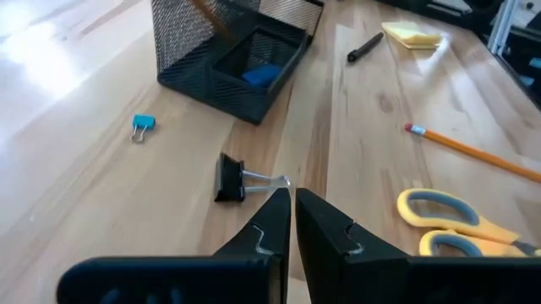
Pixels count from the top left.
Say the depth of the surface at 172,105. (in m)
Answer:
0.248 metres.
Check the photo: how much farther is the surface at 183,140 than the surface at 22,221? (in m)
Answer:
0.065 metres.
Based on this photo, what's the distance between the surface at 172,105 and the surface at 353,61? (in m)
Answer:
0.256 metres.
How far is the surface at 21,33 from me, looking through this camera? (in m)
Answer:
0.265 metres.
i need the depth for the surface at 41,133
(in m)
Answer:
0.201 metres.
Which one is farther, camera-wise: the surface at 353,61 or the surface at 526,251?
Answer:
The surface at 353,61.
